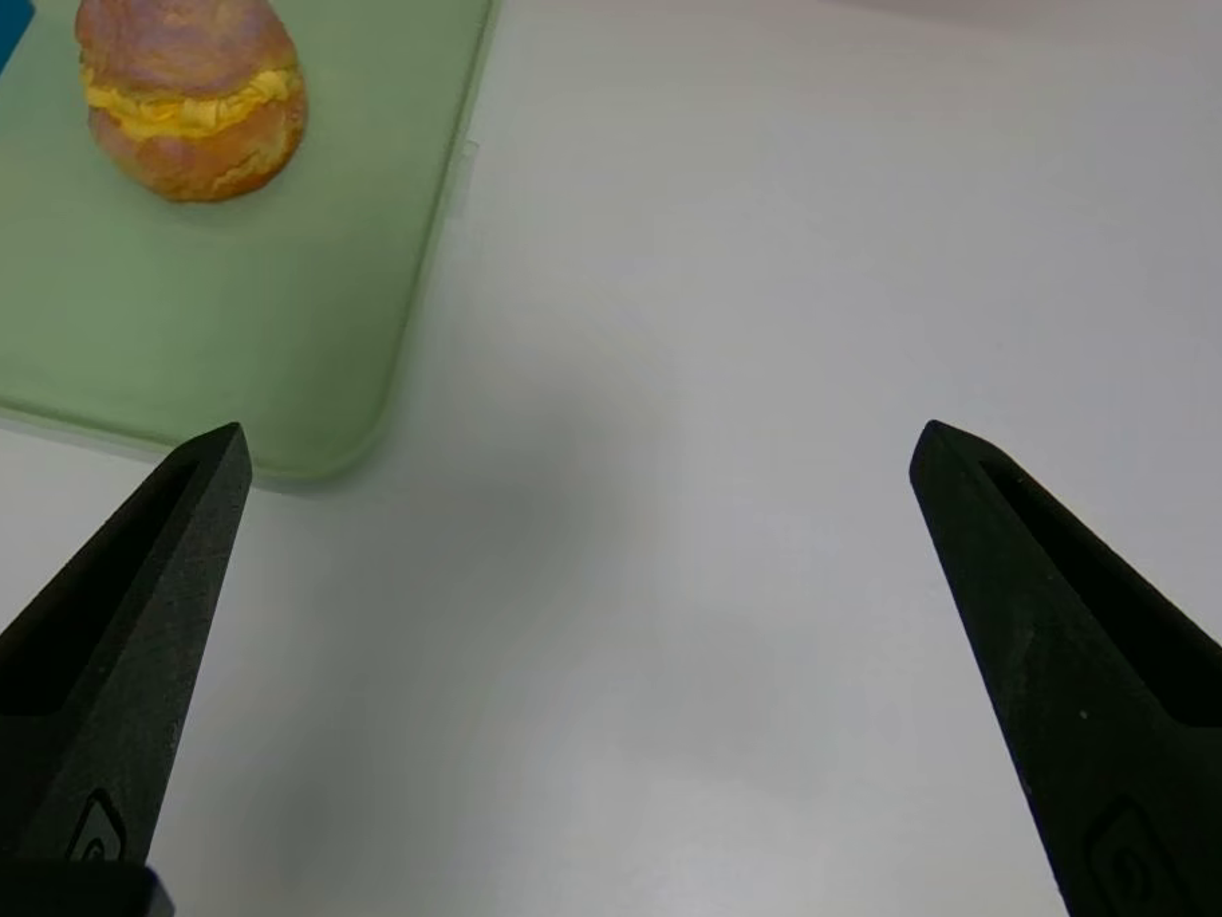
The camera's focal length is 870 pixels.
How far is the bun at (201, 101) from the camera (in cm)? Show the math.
True size: about 7.0 cm
Edges: (87, 101), (306, 101)
Size in pixels = 306 - 87 = 219 px
Depth = focal length * true size / size in pixels = 870 * 7.0 / 219 = 27.8 cm
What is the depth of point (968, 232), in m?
0.307
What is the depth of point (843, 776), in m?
0.279
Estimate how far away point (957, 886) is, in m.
0.273
